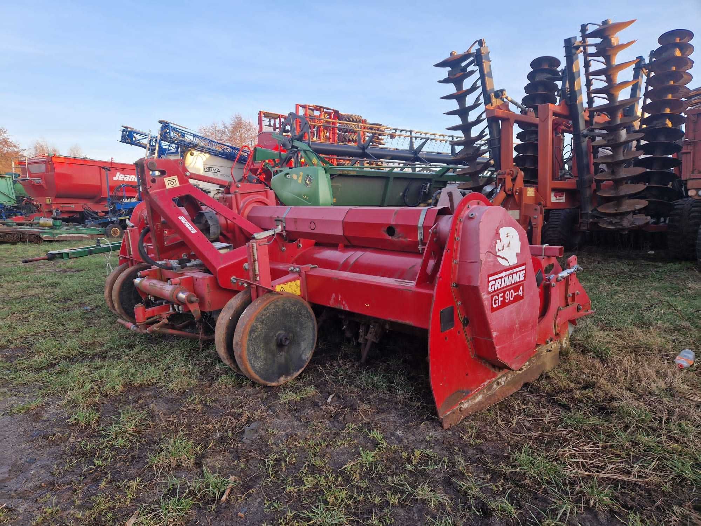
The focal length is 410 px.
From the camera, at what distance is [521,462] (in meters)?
1.94

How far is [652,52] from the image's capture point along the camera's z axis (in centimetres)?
705

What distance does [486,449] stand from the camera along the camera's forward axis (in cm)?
208

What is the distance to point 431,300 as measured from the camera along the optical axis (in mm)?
2211

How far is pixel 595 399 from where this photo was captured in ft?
8.20

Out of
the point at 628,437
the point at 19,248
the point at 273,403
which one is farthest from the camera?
the point at 19,248

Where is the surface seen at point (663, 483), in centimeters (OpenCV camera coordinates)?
(138, 97, 180)

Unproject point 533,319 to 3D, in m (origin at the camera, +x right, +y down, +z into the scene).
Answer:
(1.15, 0.35, 2.56)

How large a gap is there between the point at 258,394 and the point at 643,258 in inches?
274

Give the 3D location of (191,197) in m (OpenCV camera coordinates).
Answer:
(-1.53, -0.63, 3.91)

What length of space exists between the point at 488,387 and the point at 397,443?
0.68 m

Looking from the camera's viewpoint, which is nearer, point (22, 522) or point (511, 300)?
point (22, 522)

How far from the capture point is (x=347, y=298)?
269 centimetres

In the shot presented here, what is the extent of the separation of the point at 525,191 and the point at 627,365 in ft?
11.6

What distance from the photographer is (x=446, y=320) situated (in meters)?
2.21

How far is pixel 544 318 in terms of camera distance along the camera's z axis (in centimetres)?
279

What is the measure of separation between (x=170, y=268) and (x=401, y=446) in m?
2.36

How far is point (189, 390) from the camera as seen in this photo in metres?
2.78

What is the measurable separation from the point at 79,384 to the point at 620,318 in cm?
460

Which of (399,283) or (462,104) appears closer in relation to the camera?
(399,283)

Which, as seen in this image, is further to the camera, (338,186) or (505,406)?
(338,186)

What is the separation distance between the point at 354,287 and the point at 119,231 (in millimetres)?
13515

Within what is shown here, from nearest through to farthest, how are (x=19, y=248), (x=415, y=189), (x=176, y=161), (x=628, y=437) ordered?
(x=628, y=437) → (x=176, y=161) → (x=415, y=189) → (x=19, y=248)
